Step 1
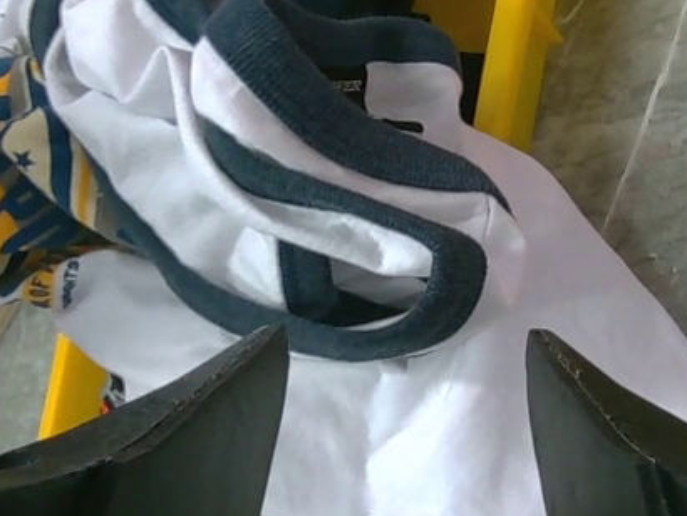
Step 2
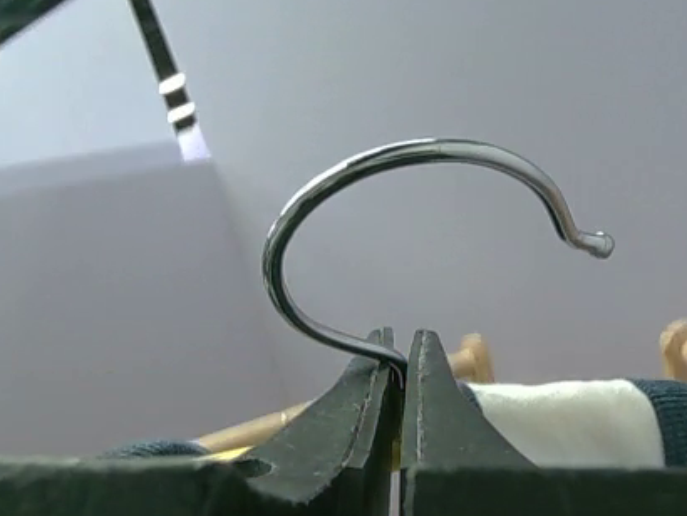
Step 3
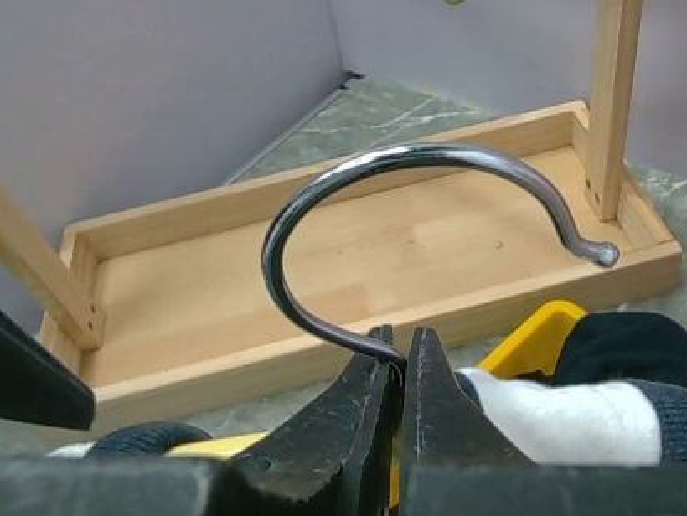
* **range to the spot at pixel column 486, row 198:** 27 inches
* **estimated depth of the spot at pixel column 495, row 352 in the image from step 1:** 8 inches
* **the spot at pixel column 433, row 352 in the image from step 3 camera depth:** 5 inches
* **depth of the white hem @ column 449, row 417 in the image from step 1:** 8 inches
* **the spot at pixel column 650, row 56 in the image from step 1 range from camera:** 10 inches
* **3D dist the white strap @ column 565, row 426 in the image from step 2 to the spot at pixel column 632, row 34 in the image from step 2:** 21 inches
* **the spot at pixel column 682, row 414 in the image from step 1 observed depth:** 8 inches
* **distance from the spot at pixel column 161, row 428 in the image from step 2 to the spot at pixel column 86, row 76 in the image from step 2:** 23 inches
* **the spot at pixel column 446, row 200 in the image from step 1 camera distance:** 7 inches
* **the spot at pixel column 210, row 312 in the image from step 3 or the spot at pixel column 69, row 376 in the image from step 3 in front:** the spot at pixel column 69, row 376 in the image from step 3
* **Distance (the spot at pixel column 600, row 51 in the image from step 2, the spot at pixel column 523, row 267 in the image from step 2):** 10 inches
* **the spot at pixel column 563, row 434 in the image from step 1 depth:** 4 inches
